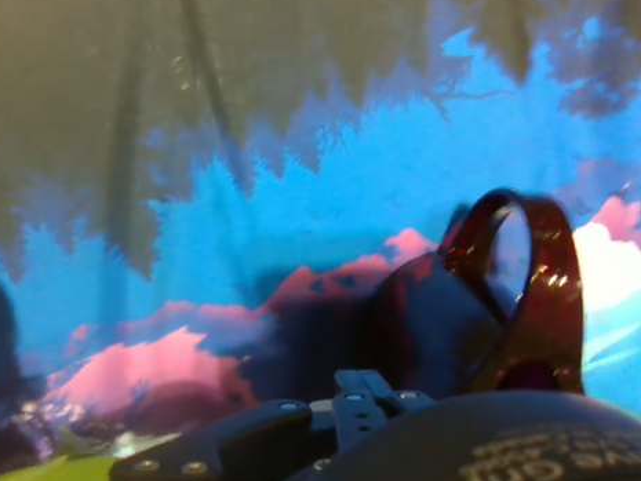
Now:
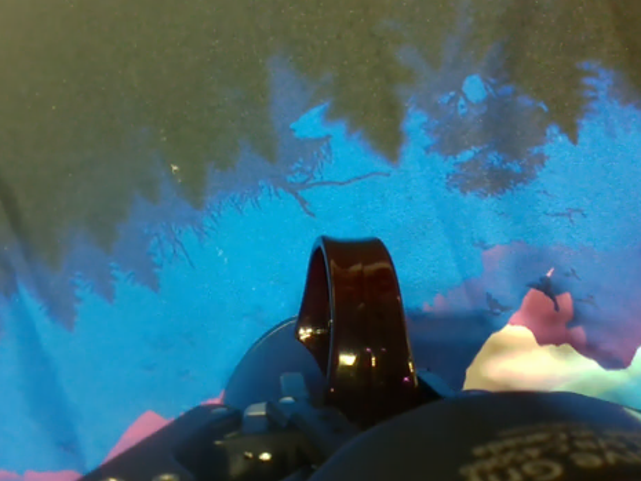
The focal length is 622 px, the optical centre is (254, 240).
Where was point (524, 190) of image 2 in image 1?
[618, 117]
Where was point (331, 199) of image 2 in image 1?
[466, 109]
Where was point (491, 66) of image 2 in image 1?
[608, 10]
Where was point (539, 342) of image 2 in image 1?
[612, 238]
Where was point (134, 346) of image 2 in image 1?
[297, 214]
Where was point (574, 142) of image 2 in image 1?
out of view
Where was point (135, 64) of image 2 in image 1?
out of view
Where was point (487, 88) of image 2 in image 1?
[602, 29]
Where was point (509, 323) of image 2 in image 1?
[591, 221]
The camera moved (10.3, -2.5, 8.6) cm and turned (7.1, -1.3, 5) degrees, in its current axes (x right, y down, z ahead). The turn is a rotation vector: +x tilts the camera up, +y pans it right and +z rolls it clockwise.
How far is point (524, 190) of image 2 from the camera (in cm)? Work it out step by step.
In image 1: (618, 117)
Lens distortion: small
Corrected for the turn = (618, 117) rotated by (-7.1, 1.3, -5) degrees = (621, 163)
Shift in x = 621 − 524 = 97 px
Pixels from centre = 621 − 254 = 367 px
Depth = (focal length × move right − pixels from centre × move ahead) ÷ shift = (622 × 10.3 − 367 × 8.6) ÷ 97 = (6406.6 − 3156.2) ÷ 97 = 3250.4 ÷ 97 = 33.5 cm
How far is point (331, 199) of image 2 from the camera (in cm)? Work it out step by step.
In image 1: (466, 109)
Lens distortion: small
Corrected for the turn = (466, 109) rotated by (-7.1, 1.3, -5) degrees = (469, 169)
Shift in x = 469 − 331 = 138 px
Pixels from centre = 469 − 254 = 215 px
Depth = (focal length × move right − pixels from centre × move ahead) ÷ shift = (622 × 10.3 − 215 × 8.6) ÷ 138 = (6406.6 − 1849) ÷ 138 = 4557.6 ÷ 138 = 33.0 cm
